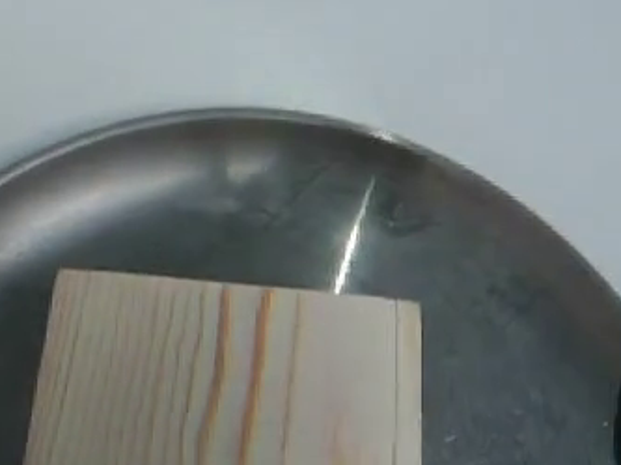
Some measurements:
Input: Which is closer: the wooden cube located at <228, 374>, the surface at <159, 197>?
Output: The wooden cube located at <228, 374> is nearer the lens.
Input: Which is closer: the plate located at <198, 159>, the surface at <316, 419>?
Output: The surface at <316, 419> is nearer the lens.
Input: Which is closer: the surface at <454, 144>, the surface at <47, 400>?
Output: The surface at <47, 400> is nearer the lens.
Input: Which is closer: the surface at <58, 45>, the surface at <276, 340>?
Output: The surface at <276, 340> is nearer the lens.
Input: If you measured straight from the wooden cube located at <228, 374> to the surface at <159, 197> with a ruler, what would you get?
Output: Straight line: 10.9 cm.
